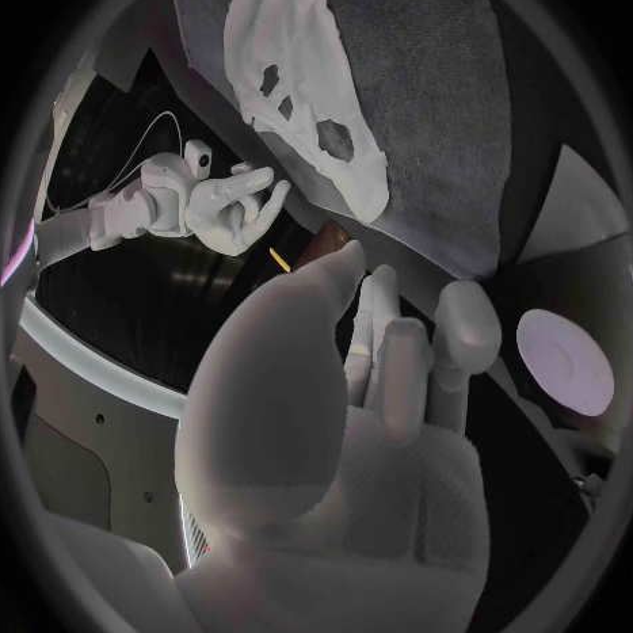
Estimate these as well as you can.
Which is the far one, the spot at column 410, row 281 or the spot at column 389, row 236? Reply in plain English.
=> Of the spot at column 410, row 281 and the spot at column 389, row 236, the one sitting further away is the spot at column 410, row 281.
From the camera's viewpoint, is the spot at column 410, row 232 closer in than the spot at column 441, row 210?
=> No
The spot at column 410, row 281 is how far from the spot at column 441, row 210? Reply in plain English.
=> The estimated distance from the spot at column 410, row 281 to the spot at column 441, row 210 is 18 cm.
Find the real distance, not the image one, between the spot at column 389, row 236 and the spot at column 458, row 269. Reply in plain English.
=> As the crow flies, the spot at column 389, row 236 to the spot at column 458, row 269 is 10 cm.
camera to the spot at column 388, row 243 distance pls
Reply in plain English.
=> The depth at the spot at column 388, row 243 is 23 cm.
